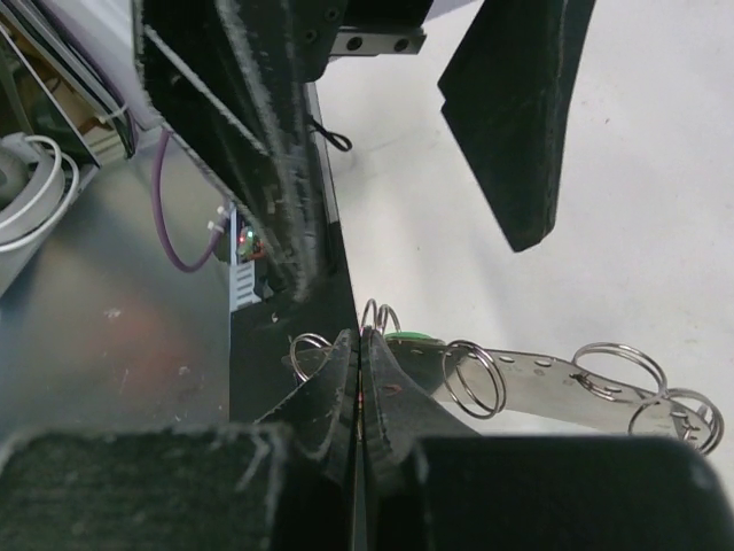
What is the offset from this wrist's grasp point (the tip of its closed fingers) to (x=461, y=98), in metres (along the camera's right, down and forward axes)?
(0.035, -0.082, 0.028)

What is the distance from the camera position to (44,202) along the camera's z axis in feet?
2.086

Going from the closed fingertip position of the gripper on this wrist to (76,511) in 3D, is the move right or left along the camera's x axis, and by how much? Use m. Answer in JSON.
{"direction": "left", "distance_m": 0.016}

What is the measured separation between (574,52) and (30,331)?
64.6 cm

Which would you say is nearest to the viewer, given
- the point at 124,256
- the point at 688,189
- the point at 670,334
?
the point at 670,334

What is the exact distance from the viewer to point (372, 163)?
54.2cm

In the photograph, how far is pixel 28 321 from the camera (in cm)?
59.0

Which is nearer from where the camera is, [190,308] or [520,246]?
[520,246]

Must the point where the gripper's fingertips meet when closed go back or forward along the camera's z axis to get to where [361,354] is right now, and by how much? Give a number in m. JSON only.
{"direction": "back", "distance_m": 0.027}

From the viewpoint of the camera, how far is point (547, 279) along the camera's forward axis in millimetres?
397

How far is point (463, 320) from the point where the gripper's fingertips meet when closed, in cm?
26.5

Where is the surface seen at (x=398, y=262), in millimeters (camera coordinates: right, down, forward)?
(29, -12, 457)

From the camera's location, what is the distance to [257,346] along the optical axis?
0.457 m

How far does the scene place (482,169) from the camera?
0.569ft

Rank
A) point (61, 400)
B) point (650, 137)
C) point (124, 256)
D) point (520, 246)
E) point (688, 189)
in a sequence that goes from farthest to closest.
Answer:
point (124, 256) > point (61, 400) > point (650, 137) > point (688, 189) > point (520, 246)

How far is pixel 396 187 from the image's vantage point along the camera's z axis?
50.9 cm

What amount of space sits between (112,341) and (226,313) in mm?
138

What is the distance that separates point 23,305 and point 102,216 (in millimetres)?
148

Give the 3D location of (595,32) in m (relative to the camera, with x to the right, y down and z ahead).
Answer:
(0.251, -0.266, 0.540)

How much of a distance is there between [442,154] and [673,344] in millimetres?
280

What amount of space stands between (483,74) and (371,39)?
42 mm

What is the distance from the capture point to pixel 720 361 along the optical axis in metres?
0.324

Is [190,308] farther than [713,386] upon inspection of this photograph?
Yes

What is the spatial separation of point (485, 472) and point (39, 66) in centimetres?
84.0

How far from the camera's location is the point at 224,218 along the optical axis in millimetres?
574

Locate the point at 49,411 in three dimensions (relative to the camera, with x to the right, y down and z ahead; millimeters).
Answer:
(-323, 139, 498)

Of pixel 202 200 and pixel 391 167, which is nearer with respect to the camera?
pixel 391 167
